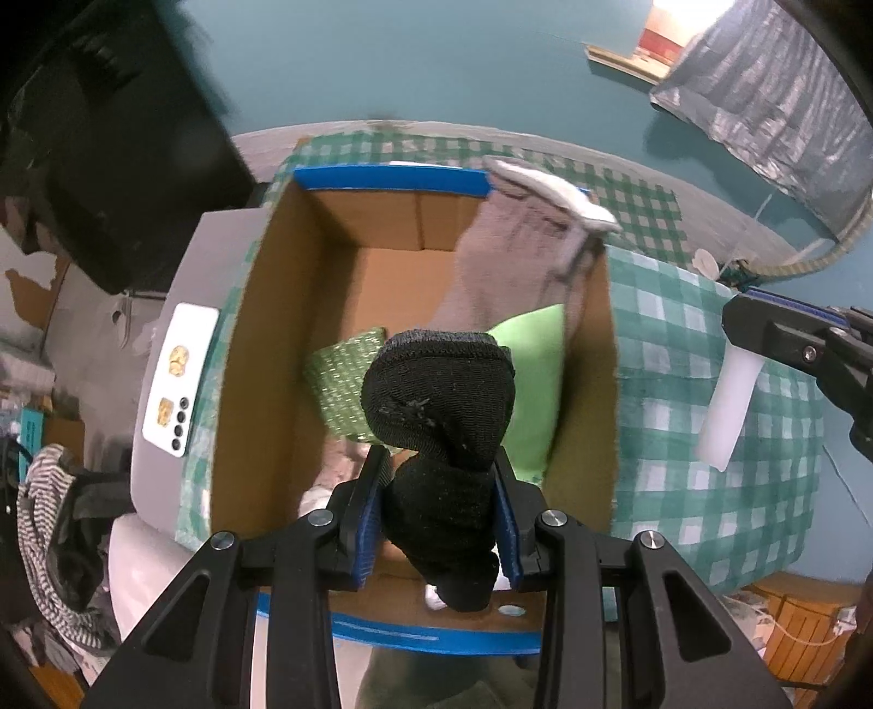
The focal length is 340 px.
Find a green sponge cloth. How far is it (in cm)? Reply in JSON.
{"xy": [341, 382], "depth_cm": 26.8}
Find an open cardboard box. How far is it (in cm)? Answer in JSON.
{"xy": [262, 338], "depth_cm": 21.2}
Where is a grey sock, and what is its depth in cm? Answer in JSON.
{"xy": [518, 257], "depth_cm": 17.8}
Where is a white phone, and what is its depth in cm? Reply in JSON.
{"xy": [178, 377], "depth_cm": 27.7}
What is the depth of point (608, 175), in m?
0.727
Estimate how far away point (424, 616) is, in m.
0.173
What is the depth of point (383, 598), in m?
0.192
